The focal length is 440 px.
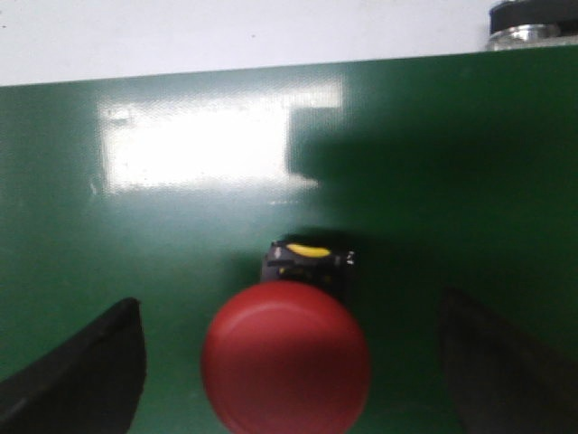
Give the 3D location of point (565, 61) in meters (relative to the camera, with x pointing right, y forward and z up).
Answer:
(0.098, 0.157, 0.051)

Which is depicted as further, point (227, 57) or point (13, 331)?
point (227, 57)

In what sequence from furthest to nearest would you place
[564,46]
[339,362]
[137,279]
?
[137,279]
[564,46]
[339,362]

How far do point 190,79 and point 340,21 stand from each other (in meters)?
0.103

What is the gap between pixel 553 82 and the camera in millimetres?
158

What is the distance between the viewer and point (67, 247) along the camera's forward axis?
0.186 m

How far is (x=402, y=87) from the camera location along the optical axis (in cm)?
16.5

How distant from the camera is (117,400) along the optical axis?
0.098 meters

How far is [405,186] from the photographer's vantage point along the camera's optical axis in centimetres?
16.7

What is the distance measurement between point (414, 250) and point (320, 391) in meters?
0.074

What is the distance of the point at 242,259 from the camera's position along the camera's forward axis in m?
0.177

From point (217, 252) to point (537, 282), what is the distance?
121 millimetres

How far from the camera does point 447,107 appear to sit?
0.535 feet

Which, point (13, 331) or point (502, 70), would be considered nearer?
point (502, 70)

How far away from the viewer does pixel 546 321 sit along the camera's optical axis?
0.538 ft

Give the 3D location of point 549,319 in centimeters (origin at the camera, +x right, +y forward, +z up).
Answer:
(9.6, 16.4, -4.1)

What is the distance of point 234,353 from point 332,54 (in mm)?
174

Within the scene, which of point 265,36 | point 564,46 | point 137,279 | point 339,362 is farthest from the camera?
point 265,36

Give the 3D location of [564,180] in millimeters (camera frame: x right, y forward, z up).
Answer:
(99, 160, 9)

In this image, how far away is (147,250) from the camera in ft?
0.596

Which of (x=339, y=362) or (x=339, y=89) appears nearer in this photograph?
(x=339, y=362)

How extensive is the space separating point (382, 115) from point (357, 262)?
0.185 ft

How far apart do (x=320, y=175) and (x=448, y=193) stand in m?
0.048
